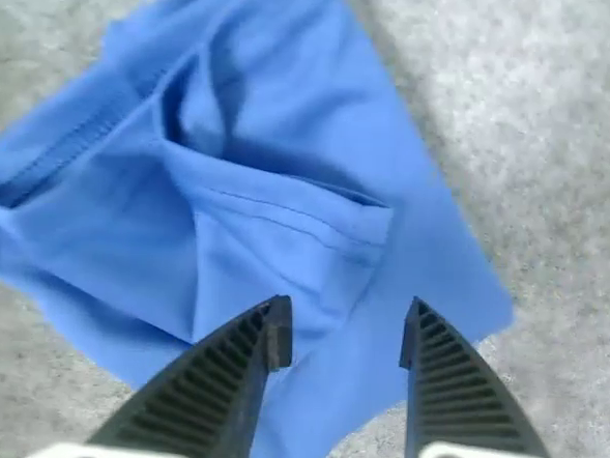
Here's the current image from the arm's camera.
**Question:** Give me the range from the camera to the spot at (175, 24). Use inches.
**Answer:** 5.9in

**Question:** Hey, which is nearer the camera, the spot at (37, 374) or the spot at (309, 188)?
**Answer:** the spot at (309, 188)

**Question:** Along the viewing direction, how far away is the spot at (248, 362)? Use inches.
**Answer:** 4.1in

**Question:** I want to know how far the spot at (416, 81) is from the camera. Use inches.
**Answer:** 6.4in

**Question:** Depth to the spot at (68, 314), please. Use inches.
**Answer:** 7.1in

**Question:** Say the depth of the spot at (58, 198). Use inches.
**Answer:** 6.4in

